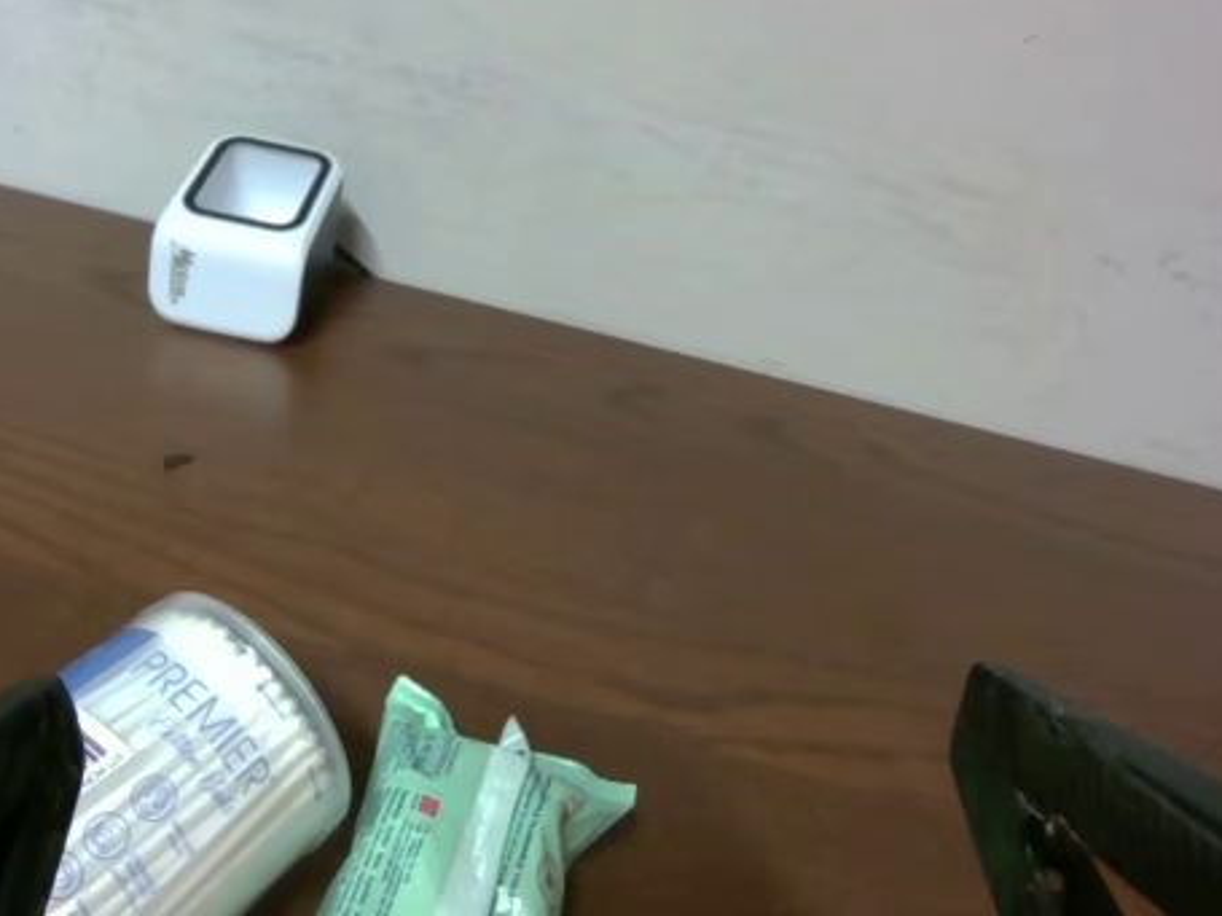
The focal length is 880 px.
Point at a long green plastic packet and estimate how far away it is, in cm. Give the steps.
Position in the image: (482, 817)
Opposite edges: (367, 797), (569, 861)
Size in the image = √((569 - 367)² + (861 - 797)²) = 212 px
True size ≈ 5.8 cm
Distance = focal length × true size / size in the image = 880 × 5.8 / 212 = 24.1 cm
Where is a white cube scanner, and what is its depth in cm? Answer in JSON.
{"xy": [243, 245], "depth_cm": 48.2}
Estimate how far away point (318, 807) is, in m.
0.207
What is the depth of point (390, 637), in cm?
33.3
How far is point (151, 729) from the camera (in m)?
0.193
